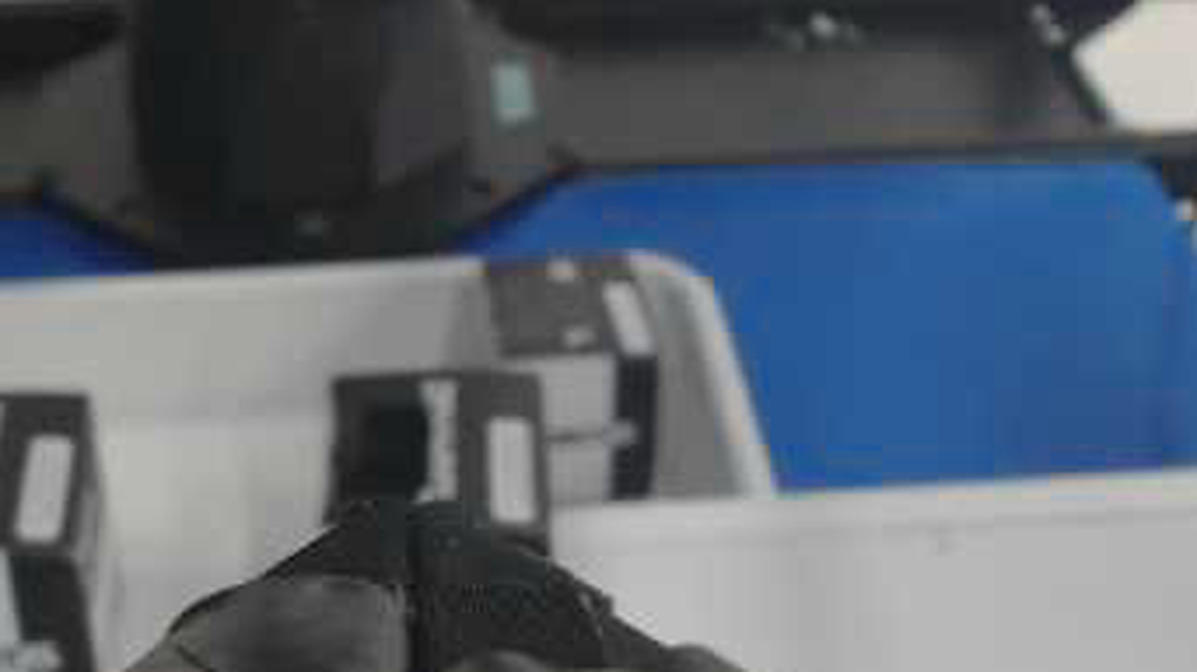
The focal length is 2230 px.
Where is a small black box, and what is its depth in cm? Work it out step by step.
Position in the image: (456, 439)
Opposite edges: (334, 462), (544, 462)
Apparent size = 544 - 334 = 210 px
True size ~ 4.3 cm
Depth = focal length * true size / apparent size = 2230 * 4.3 / 210 = 45.7 cm
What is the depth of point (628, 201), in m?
0.800
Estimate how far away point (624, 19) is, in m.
0.927
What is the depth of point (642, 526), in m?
0.529
